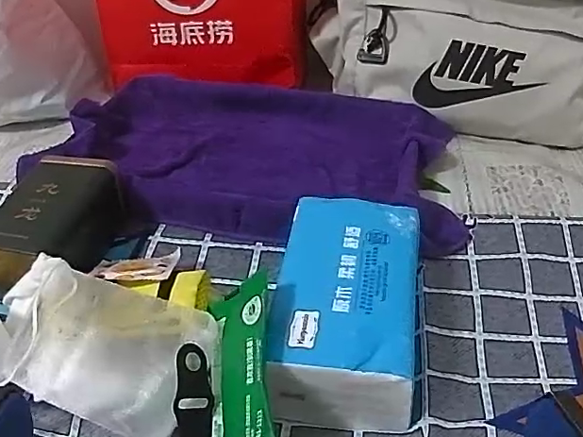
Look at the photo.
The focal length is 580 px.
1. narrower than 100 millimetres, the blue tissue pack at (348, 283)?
yes
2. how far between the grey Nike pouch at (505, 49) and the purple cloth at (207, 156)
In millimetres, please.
327 millimetres
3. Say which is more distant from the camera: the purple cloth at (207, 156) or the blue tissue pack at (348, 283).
the purple cloth
